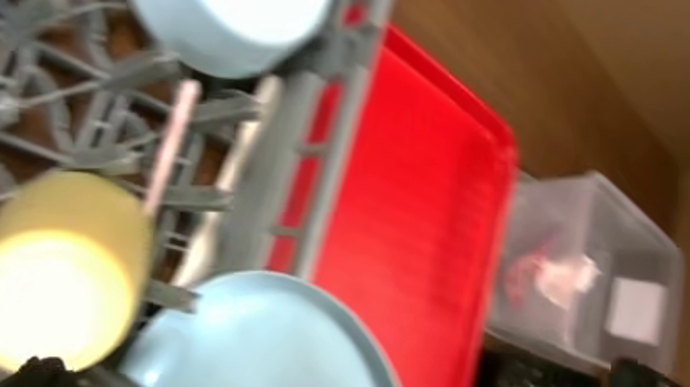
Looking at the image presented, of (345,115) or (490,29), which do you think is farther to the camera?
(490,29)

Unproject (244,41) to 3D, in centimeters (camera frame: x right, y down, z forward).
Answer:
(-5.3, -8.0, 28.7)

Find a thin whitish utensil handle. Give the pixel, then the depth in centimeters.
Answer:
(169, 142), 30.7 centimeters

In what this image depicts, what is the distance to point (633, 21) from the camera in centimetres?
67.7

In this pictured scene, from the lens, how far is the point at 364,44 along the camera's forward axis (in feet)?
1.102

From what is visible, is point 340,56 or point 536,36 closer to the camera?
point 340,56

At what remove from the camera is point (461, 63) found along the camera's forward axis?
55.9 centimetres

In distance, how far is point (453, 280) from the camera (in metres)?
0.552

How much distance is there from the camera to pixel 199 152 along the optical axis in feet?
1.151

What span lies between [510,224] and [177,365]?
411 millimetres

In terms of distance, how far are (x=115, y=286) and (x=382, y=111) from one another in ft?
1.038

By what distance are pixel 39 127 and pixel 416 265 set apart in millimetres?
336

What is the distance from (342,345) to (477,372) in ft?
1.143

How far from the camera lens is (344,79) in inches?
13.16

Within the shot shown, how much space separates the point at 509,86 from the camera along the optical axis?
620 mm

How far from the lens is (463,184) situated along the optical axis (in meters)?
0.560

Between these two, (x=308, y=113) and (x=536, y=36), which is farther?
(x=536, y=36)

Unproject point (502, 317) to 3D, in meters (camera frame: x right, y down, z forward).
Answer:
(0.166, 0.131, 0.577)
